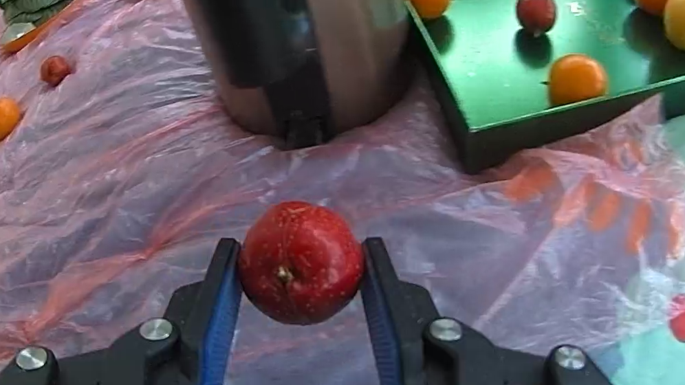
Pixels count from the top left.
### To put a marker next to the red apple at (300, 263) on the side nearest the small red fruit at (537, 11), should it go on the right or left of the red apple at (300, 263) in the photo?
right

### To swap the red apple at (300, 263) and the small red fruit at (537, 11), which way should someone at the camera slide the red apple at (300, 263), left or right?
right

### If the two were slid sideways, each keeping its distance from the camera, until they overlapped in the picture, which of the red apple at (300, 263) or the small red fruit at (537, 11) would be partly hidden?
the small red fruit

